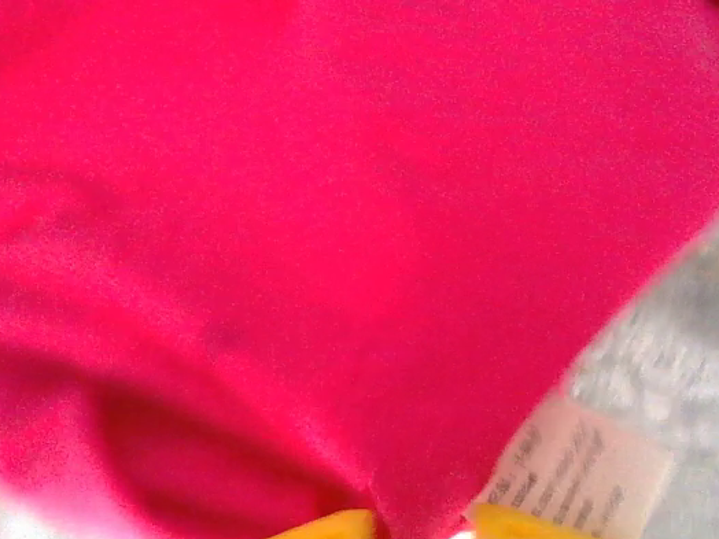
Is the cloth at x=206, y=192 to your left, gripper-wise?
yes
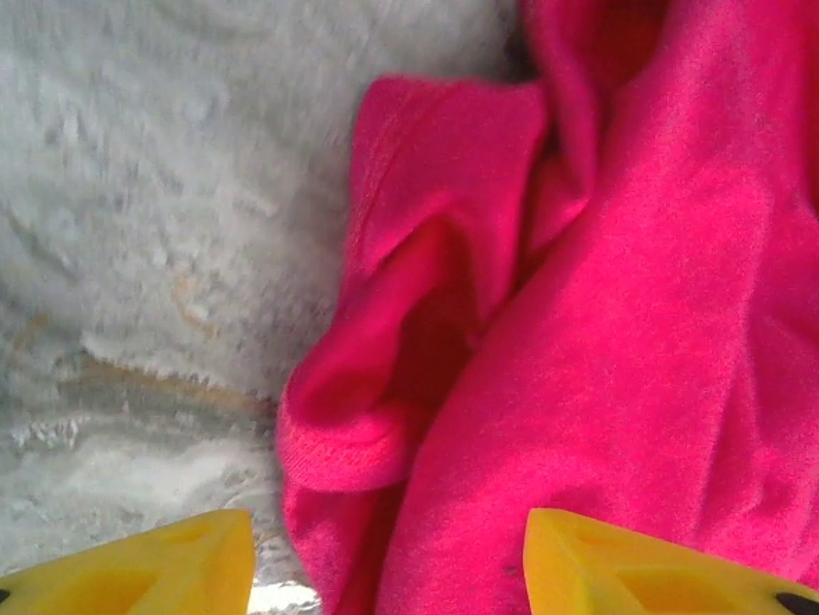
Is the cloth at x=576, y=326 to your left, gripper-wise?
no
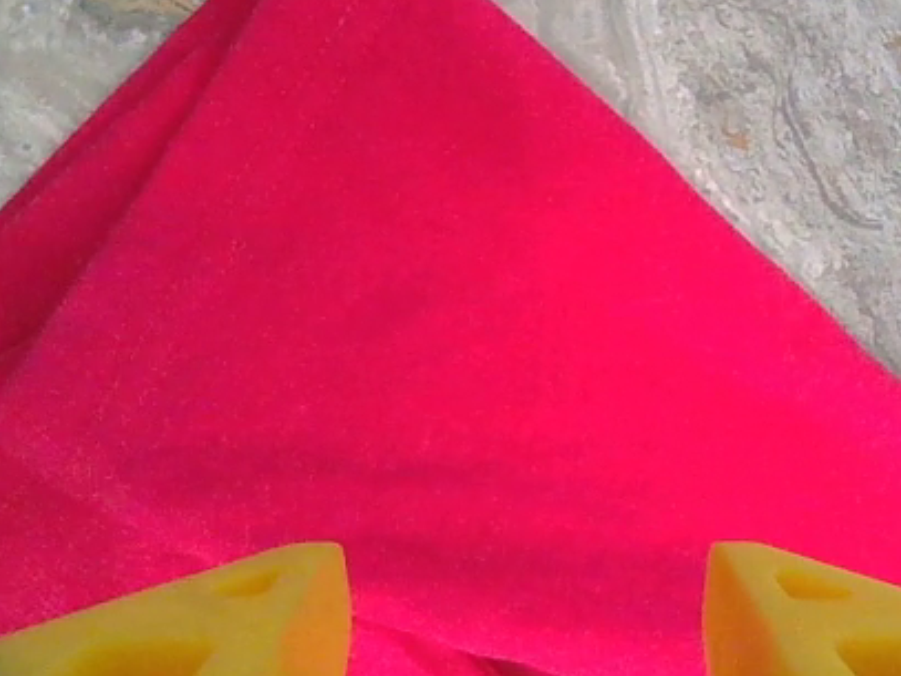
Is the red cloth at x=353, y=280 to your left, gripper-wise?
yes
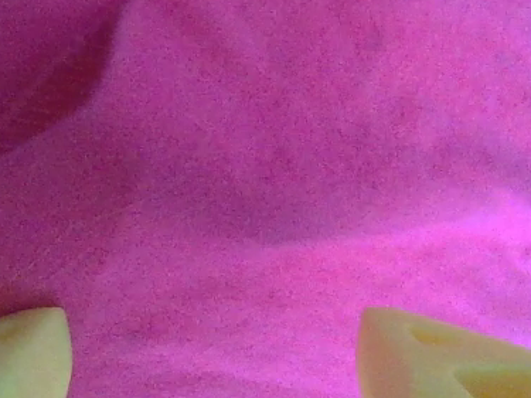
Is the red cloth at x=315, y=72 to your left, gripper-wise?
no
